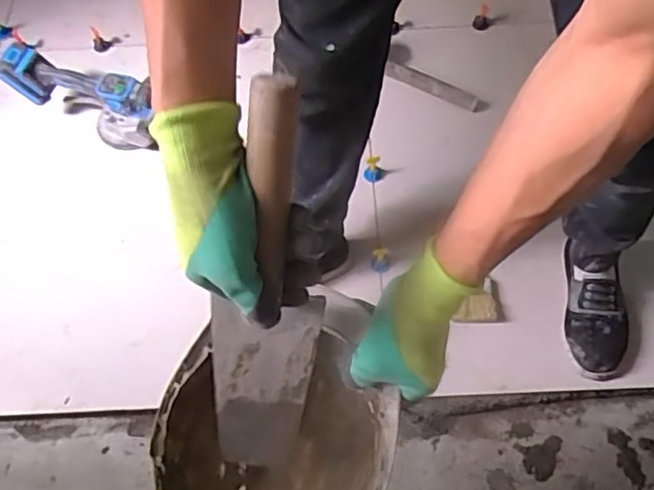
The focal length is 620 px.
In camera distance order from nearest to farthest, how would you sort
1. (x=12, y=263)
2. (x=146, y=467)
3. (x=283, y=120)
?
(x=283, y=120) < (x=146, y=467) < (x=12, y=263)

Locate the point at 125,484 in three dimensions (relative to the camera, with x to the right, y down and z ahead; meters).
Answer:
(-0.302, 0.360, 0.928)

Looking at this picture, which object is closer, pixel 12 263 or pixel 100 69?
pixel 12 263

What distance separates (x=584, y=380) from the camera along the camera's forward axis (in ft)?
3.027

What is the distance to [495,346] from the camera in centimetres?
96.9

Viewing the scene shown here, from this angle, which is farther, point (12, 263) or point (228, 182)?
point (12, 263)

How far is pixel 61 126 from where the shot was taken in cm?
118.9

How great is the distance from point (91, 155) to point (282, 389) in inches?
31.37

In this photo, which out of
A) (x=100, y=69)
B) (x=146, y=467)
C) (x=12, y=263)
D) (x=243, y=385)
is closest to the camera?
(x=243, y=385)

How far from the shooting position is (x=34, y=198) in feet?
3.734

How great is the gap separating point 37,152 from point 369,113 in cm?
72.0

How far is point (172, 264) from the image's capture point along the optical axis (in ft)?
3.369

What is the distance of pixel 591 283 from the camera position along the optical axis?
3.056ft

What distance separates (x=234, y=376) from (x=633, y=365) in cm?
67.7

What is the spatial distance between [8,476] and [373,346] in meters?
0.734

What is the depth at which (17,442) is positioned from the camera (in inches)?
37.80

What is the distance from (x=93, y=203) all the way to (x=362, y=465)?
2.475ft

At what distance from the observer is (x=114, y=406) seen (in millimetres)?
970

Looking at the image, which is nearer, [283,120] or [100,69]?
[283,120]

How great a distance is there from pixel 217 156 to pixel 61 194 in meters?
0.865

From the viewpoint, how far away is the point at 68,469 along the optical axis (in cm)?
93.8

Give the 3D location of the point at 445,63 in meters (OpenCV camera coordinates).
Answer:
(0.257, -0.393, 1.338)

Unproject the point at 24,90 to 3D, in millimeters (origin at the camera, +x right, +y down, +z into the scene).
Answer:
(-542, -276, 1107)
